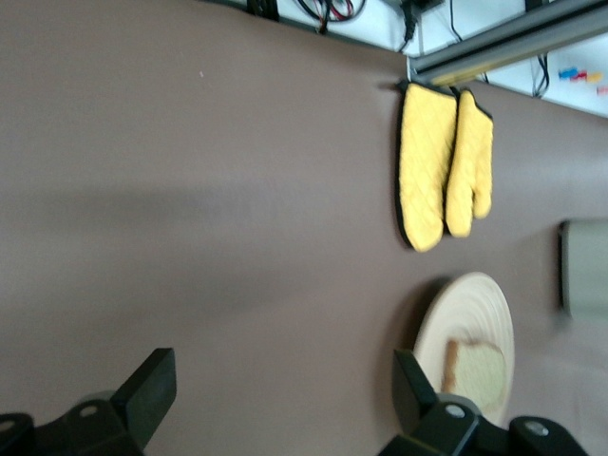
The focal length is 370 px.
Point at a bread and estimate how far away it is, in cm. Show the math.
Pixel: (476, 368)
Opposite edges: (472, 400), (478, 342)
Span in the image = √((478 - 472)² + (400 - 342)²) = 58 px
Real span ≈ 9.4 cm
Depth = focal length · real span / span in the image = 370 · 9.4 / 58 = 60.0 cm
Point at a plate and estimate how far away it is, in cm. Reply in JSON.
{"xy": [469, 311], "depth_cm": 59.6}
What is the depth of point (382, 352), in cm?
49.6
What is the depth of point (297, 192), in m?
0.405
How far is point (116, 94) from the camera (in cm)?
29.1
